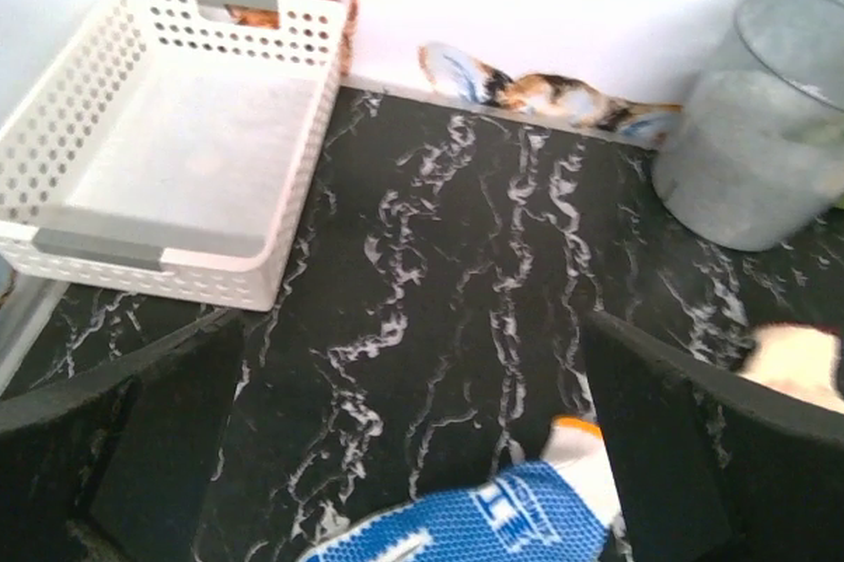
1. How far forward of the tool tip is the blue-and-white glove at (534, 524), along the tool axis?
0.005 metres
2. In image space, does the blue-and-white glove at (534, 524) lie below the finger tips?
yes
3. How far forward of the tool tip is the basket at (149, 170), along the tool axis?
0.273 metres
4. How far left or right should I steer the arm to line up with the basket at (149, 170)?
left 0.229 metres
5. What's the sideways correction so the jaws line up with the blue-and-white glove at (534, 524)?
right 0.073 metres
